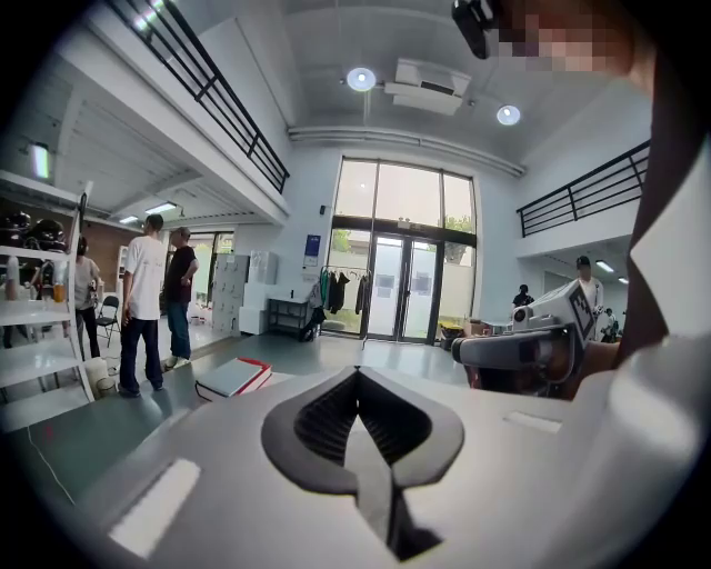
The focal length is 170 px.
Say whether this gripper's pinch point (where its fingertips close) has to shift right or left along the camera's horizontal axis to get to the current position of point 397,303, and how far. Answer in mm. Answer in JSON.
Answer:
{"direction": "right", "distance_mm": 921}

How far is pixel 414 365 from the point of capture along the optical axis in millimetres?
2427

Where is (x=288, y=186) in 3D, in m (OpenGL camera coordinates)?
(-1.500, 2.230, -3.385)

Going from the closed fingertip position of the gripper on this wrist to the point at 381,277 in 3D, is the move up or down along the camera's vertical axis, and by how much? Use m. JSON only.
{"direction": "up", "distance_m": 0.178}

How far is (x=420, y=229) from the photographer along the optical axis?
3454 millimetres

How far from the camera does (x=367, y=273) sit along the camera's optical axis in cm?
332.6

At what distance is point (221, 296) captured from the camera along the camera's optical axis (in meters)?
2.947

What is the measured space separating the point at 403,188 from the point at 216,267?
15.040 ft

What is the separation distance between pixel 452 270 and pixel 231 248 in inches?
202.37

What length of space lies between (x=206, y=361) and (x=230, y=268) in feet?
6.503

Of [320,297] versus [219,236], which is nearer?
[320,297]

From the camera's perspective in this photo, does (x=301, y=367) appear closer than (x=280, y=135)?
Yes

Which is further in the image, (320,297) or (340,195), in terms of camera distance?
(340,195)

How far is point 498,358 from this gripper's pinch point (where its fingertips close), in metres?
0.125

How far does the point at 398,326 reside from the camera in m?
3.483

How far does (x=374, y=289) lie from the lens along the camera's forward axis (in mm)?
3535

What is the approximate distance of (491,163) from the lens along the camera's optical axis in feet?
9.486

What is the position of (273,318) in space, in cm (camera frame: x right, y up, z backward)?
(-164.3, -72.9, -321.6)

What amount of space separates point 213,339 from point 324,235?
9.811 feet

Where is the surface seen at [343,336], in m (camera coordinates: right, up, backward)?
(-0.212, -1.138, -3.476)

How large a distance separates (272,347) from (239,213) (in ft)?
10.314

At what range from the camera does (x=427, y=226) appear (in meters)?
3.447

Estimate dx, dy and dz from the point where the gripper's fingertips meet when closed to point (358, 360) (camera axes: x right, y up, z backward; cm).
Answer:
(6.2, -115.0, -234.1)

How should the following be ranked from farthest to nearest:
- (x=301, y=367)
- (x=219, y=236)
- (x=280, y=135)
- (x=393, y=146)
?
(x=219, y=236), (x=393, y=146), (x=280, y=135), (x=301, y=367)

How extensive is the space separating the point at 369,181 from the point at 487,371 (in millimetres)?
4272

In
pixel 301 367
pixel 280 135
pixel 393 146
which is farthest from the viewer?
pixel 393 146

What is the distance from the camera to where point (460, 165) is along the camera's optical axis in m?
3.185
